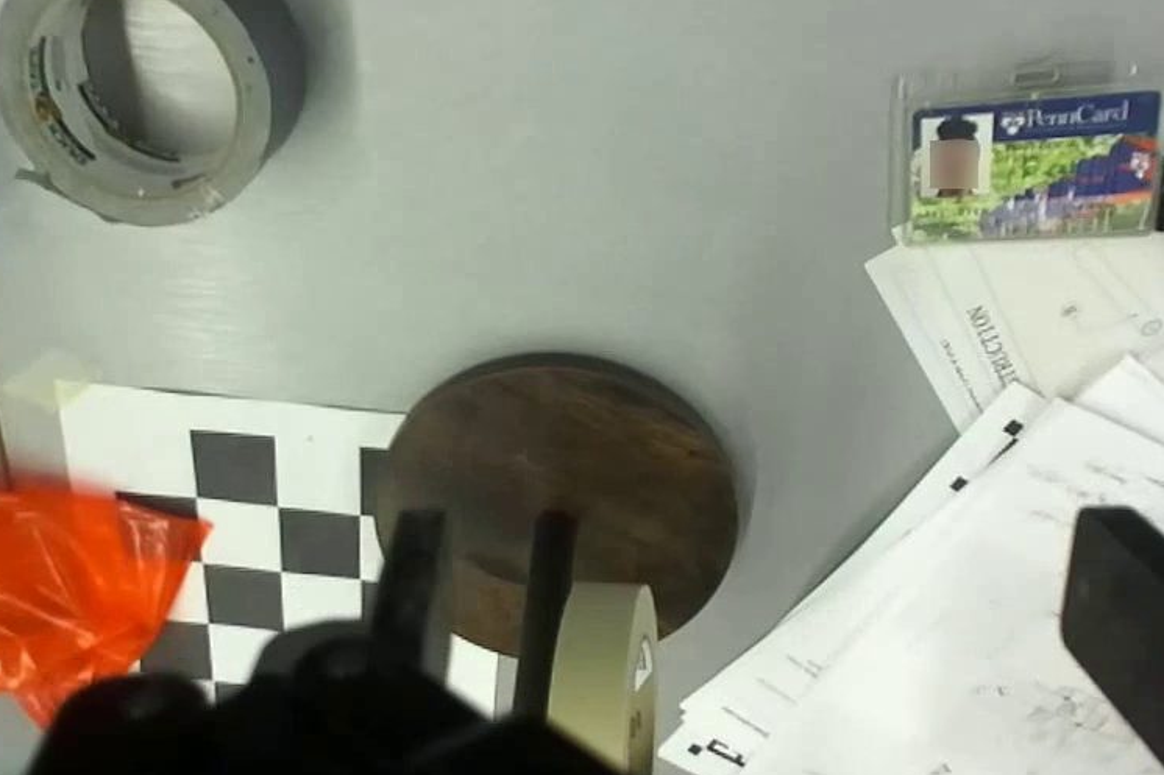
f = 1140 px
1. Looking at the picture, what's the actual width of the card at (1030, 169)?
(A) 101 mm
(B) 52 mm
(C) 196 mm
B
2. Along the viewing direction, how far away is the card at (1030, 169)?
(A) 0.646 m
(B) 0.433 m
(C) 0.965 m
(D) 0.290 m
B
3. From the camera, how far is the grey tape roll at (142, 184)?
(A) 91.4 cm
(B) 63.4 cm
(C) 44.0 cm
C
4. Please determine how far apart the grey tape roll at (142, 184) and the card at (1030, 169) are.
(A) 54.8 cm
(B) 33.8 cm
B
